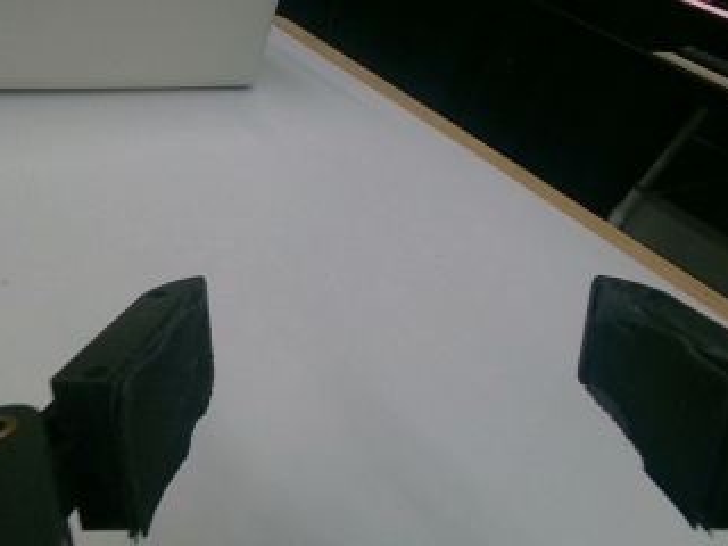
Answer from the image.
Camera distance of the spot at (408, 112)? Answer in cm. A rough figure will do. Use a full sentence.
In this image, the depth of the spot at (408, 112) is roughly 49 cm.

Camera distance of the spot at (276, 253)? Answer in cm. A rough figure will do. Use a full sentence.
In this image, the depth of the spot at (276, 253) is roughly 26 cm.

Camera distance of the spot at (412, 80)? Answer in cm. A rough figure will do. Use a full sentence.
In this image, the depth of the spot at (412, 80) is roughly 156 cm.

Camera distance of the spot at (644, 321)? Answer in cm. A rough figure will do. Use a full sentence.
In this image, the depth of the spot at (644, 321) is roughly 8 cm.

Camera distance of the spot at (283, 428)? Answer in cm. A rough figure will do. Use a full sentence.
In this image, the depth of the spot at (283, 428) is roughly 18 cm.

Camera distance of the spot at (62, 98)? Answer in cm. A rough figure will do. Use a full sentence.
In this image, the depth of the spot at (62, 98) is roughly 30 cm.

